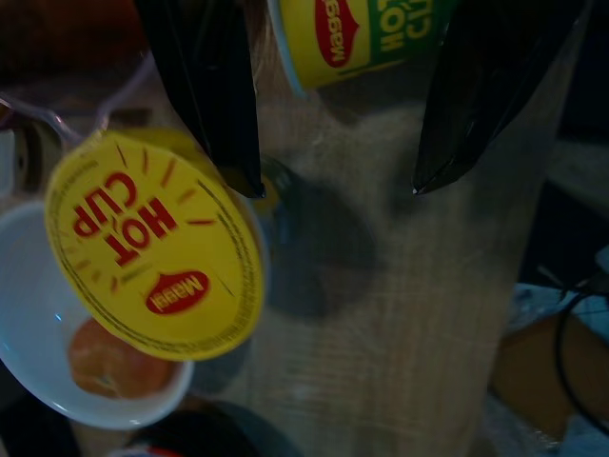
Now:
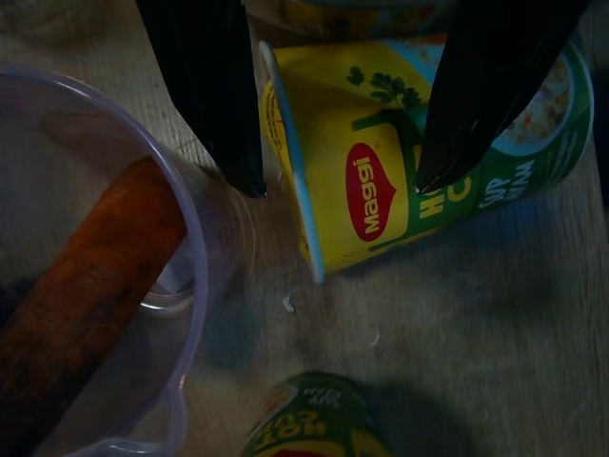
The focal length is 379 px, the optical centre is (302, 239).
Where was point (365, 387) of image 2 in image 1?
[299, 181]
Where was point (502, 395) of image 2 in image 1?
[413, 223]
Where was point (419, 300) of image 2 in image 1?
[366, 114]
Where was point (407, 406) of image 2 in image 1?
[329, 208]
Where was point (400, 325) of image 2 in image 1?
[343, 133]
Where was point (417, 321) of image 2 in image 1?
[359, 134]
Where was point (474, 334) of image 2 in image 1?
[406, 161]
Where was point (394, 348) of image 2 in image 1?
[332, 153]
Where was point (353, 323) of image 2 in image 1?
[303, 119]
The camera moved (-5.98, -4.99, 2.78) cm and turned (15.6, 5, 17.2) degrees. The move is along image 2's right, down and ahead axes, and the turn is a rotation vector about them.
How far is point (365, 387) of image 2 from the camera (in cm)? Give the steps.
Match in image 1: (299, 181)
Lens distortion: small
Without the rotation = (299, 181) rotated by (-15.6, -5, -17.2) degrees = (265, 292)
Shift in x = 265 - 365 = -100 px
Pixels from centre = 265 - 302 = -37 px
Depth = (focal length × move right - pixels from centre × move ahead) / shift = (379 × (-5.98) - (-37) × 2.78) / (-100) = (-2266.42 - (-102.86)) / (-100) = -2163.56 / (-100) = 21.6 cm
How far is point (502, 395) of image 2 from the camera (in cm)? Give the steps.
Match in image 1: (413, 223)
Lens distortion: small
Without the rotation = (413, 223) rotated by (-15.6, -5, -17.2) degrees = (385, 298)
Shift in x = 385 - 502 = -117 px
Pixels from centre = 385 - 302 = 83 px
Depth = (focal length × move right - pixels from centre × move ahead) / shift = (379 × (-5.98) - 83 × 2.78) / (-117) = (-2266.42 - 230.74) / (-117) = -2497.16 / (-117) = 21.3 cm
